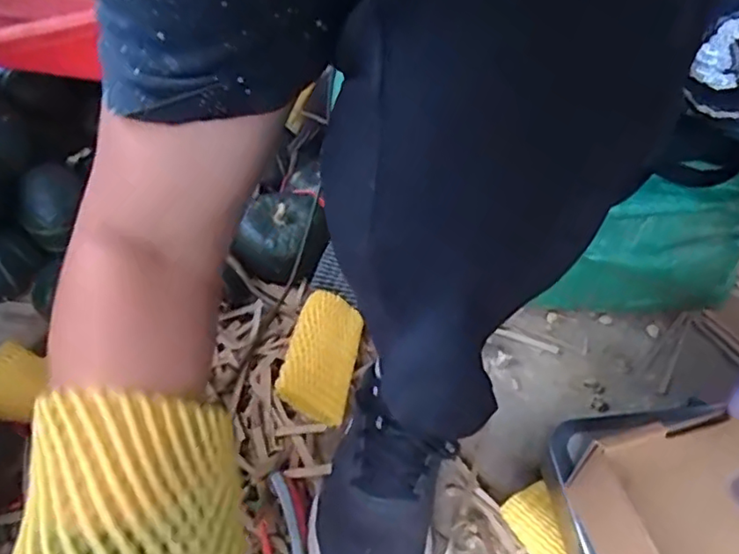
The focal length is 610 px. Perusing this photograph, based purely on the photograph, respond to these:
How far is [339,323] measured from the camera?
1.897 ft

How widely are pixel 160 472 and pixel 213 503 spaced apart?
1.62 inches

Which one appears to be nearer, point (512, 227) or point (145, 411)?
point (512, 227)

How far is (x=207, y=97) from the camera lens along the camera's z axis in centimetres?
23.9

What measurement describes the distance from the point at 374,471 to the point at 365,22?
1.149ft

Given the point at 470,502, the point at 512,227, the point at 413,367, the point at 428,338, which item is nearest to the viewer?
the point at 512,227

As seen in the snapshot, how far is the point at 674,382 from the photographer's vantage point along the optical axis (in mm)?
608

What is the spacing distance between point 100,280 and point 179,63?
0.133 m

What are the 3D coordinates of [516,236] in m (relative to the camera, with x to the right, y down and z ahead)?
(0.061, -0.017, 0.249)

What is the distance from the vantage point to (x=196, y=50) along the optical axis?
0.227m

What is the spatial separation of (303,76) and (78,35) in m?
0.435

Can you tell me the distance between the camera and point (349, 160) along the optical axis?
0.238 metres

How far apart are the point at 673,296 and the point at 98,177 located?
0.530 metres

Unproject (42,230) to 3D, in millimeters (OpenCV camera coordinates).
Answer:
(-317, -45, 606)

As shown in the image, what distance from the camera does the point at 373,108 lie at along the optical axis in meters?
0.199

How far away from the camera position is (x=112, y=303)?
31.6cm

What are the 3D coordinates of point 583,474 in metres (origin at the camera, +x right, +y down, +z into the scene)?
(0.143, 0.132, 0.398)

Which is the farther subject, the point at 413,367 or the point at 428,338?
the point at 413,367

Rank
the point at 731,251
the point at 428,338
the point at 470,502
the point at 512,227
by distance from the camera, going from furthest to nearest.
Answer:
the point at 731,251
the point at 470,502
the point at 428,338
the point at 512,227

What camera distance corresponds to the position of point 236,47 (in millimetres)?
220

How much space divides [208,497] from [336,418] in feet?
0.658

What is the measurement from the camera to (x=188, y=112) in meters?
0.245

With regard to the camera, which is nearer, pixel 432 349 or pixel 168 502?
pixel 432 349
